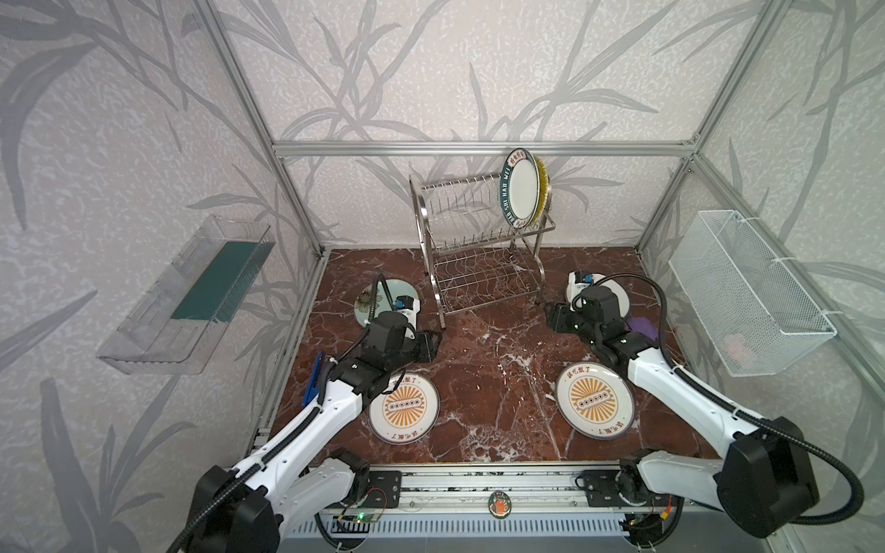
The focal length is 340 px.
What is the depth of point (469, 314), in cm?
105.8
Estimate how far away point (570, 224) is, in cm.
123.1
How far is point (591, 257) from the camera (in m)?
1.219
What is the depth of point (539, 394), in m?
0.894
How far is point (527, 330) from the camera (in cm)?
102.1
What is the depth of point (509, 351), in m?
0.974
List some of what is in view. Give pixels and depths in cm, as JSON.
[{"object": "yellow woven pattern plate", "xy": [545, 195], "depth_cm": 80.8}]
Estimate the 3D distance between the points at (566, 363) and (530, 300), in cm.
23.0
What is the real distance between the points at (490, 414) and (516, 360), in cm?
17.0
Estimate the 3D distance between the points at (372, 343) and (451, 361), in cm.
38.6
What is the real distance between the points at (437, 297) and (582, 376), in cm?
44.7
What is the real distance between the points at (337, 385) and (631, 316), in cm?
87.7
